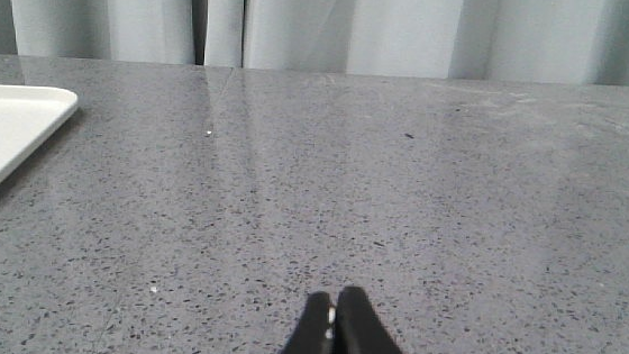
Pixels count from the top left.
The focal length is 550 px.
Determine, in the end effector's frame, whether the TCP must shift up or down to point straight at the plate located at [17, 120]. Down.
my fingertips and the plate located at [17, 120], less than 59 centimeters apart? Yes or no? Yes.
